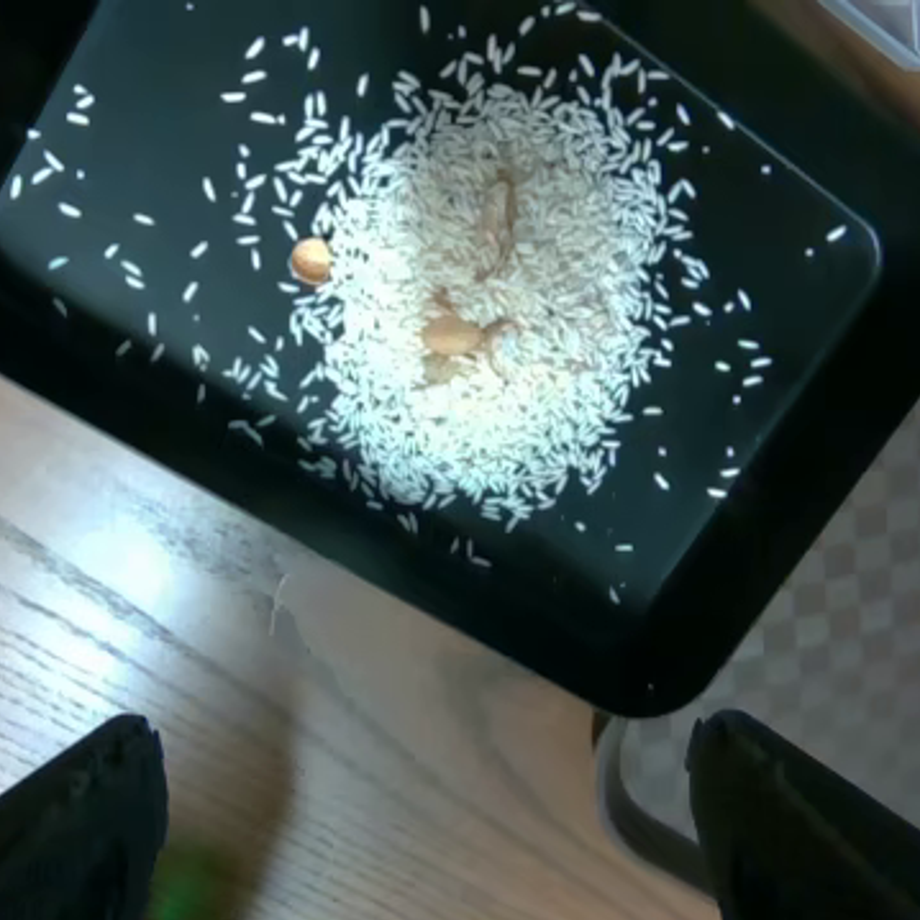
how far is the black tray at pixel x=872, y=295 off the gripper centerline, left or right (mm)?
Right 151 millimeters.
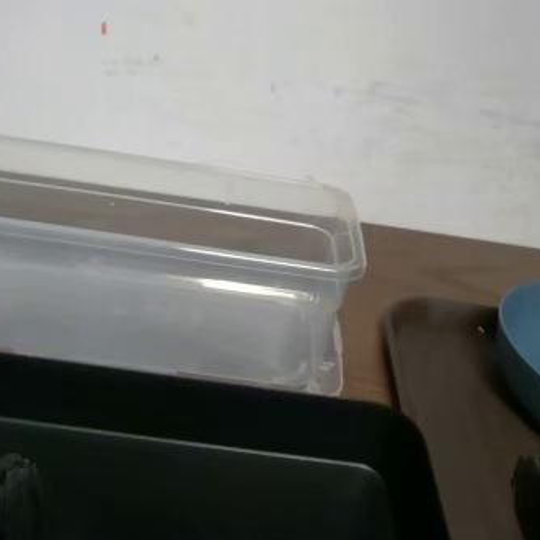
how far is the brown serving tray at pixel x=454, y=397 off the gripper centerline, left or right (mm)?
Right 128 millimeters.
